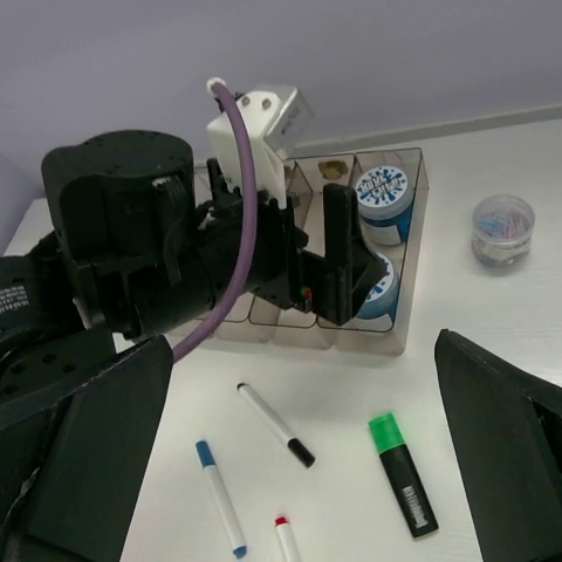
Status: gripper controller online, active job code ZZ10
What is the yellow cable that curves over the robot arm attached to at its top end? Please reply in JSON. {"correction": "The cable is purple, not yellow", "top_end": "It meets a white box-shaped part on the arm"}
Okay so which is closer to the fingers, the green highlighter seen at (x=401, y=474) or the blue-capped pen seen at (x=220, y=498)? the green highlighter
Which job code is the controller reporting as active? The active job code is ZZ10.
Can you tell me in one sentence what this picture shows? A robot arm with a black gripper reaches over a clear divided tray on a white table, with several pens and small round containers nearby.
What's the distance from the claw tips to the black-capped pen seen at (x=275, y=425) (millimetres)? 353 millimeters
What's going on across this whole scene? A black robotic arm with a purple cable hangs over a clear compartment tray that holds blue containers with white lids. Markers with black, blue and red ends and a green-capped highlighter lie on the white tabletop in front of it, and a small clear round container sits to the right. The dark fingers of the gripper carrying the camera show at the left and right edges.
